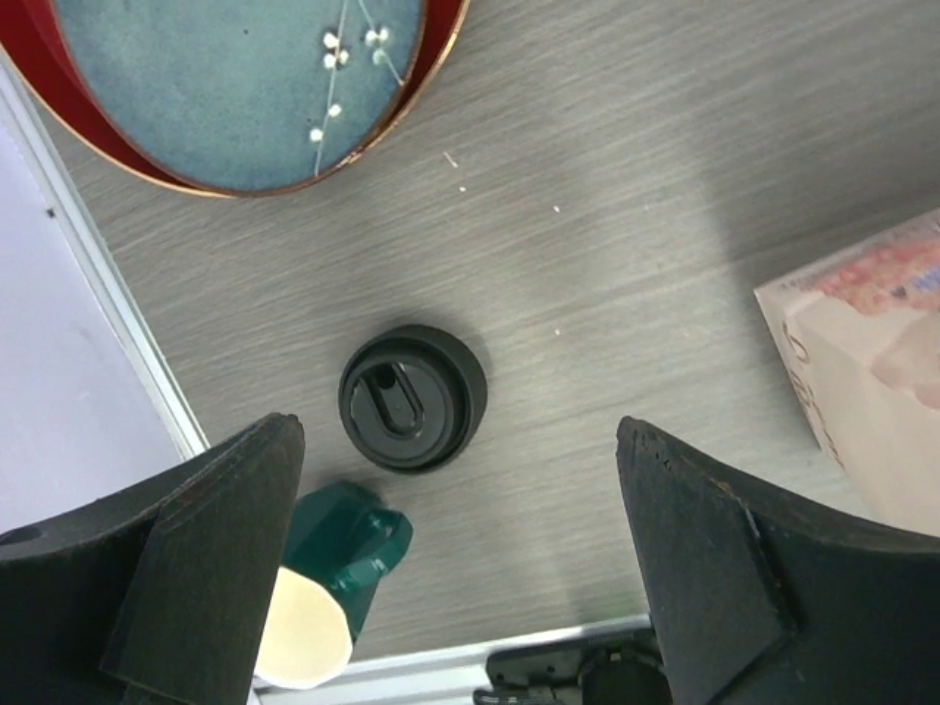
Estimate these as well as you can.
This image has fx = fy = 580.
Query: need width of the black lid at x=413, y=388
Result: ~8.8 centimeters
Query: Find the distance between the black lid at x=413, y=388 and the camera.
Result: ~33.6 centimeters
